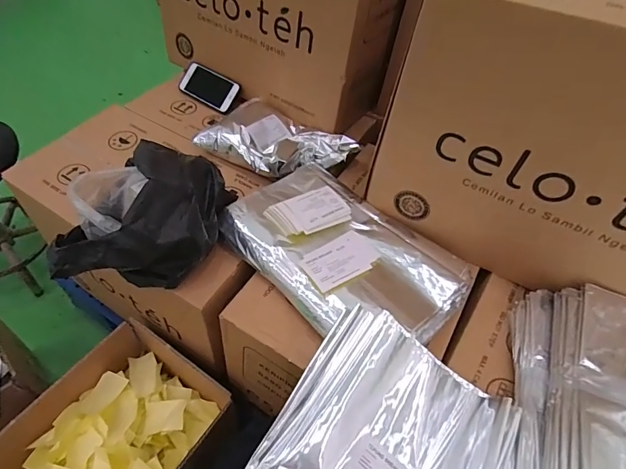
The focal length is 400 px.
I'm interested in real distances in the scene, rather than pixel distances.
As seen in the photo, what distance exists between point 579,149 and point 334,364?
339 mm

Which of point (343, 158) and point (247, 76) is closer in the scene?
point (343, 158)

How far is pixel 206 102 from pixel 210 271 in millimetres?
427

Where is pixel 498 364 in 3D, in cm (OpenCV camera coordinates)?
(22.6, 16.0, 51.6)

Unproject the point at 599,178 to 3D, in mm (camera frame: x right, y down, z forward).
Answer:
(297, -58, 448)

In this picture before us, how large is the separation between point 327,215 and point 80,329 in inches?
30.64

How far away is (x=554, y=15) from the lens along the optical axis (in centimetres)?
37.7

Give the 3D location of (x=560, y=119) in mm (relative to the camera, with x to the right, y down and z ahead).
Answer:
(247, -116, 428)

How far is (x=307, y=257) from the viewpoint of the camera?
524mm

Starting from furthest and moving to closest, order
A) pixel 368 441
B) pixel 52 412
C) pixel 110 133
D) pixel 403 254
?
pixel 110 133, pixel 52 412, pixel 403 254, pixel 368 441

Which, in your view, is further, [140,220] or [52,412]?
[52,412]

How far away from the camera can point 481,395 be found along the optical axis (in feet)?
1.499

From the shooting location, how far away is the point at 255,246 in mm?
540

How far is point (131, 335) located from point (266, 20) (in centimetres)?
61.3

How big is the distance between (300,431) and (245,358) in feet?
0.602

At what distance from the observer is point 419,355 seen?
459 millimetres

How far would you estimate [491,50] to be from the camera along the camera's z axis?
1.366ft

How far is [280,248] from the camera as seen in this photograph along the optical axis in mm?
533

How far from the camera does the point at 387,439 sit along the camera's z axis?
42.2 centimetres

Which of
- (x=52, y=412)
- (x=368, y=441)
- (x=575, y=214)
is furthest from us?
(x=52, y=412)

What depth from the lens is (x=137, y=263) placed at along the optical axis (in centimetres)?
47.4

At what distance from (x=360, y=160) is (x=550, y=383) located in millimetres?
446

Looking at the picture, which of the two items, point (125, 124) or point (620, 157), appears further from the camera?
point (125, 124)
